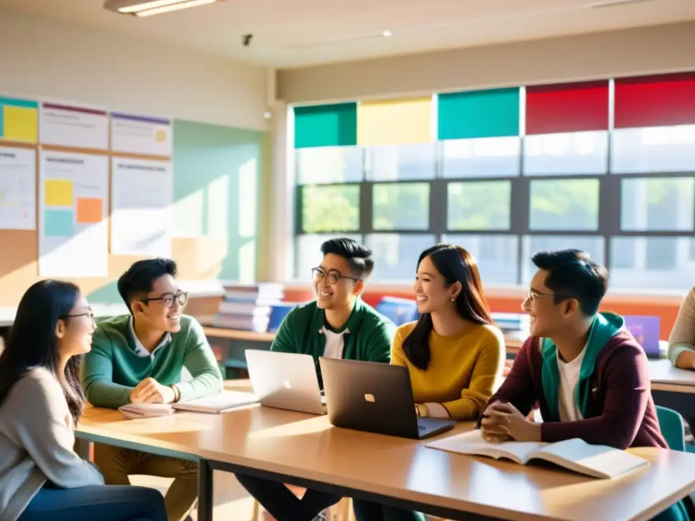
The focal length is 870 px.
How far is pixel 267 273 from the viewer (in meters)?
7.05

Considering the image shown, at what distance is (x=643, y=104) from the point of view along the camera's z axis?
5.64m

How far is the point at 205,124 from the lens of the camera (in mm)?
6462

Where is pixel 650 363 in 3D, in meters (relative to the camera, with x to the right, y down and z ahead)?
(1.40, 0.48, 4.03)

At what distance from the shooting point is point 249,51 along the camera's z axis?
6.40 metres

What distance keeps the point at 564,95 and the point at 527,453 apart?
417 centimetres

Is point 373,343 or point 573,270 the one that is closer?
point 573,270

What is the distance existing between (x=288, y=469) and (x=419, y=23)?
154 inches

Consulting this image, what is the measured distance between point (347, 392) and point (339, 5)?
3136 millimetres

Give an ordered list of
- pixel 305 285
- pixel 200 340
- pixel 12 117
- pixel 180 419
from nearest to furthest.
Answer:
pixel 180 419 → pixel 200 340 → pixel 12 117 → pixel 305 285

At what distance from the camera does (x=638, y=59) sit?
559cm

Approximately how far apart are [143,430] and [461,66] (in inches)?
168

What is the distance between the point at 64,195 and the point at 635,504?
4526 millimetres

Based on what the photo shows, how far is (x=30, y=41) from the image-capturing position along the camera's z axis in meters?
5.36

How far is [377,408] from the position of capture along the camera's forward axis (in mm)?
2519

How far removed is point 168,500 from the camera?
10.4 ft

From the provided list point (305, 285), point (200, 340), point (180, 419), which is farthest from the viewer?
point (305, 285)

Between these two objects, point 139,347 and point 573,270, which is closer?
point 573,270

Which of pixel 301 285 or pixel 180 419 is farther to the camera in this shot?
pixel 301 285

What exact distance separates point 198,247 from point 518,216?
91.5 inches

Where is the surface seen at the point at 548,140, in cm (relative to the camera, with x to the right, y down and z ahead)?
(140, -84, 611)

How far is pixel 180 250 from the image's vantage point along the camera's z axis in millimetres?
6301

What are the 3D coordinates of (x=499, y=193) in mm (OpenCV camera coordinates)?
(1087, -476, 6243)
